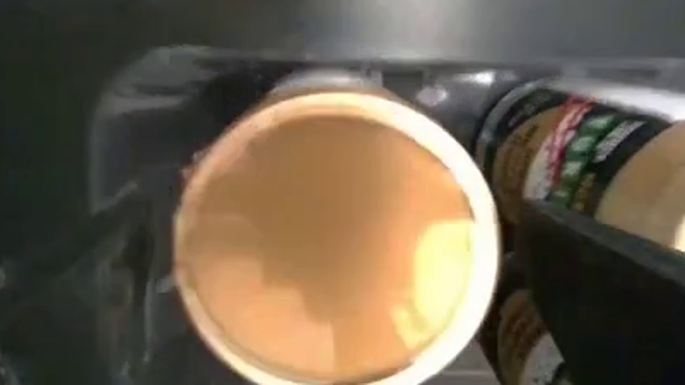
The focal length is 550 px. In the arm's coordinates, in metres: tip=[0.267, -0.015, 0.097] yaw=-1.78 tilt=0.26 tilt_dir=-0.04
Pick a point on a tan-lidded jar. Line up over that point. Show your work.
Tan-lidded jar: at (328, 247)
Going straight down, the gripper lands at: (337, 218)
Offset right in the picture ≈ -0.002 m
Offset up in the picture ≈ -0.001 m
Picture right, in the arm's axes = (cos(yaw), sin(yaw)) = (cos(-1.78), sin(-1.78)) = (-0.208, -0.978)
Picture up, in the arm's axes = (-sin(yaw), cos(yaw)) = (0.978, -0.208)
Move = offset right · picture right + offset up · picture up = -0.002 · (-0.208, -0.978) + (-0.001) · (0.978, -0.208) = (-0.001, 0.002) m
Goal = tip + move = (0.267, -0.015) + (-0.001, 0.002) = (0.266, -0.013) m
Length of the move = √((-0.001)² + 0.002²) = 0.002 m
Lined up already (within 0.02 m)? 0.002 < 0.02, so yes
